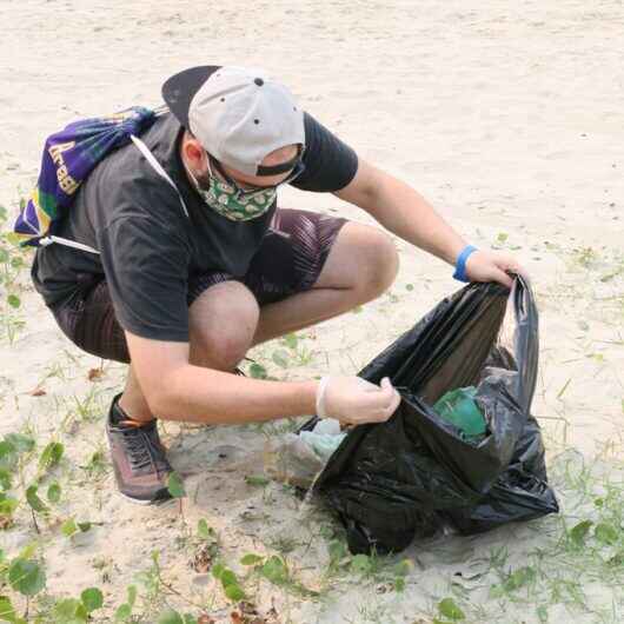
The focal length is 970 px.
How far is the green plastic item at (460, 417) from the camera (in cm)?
207.5
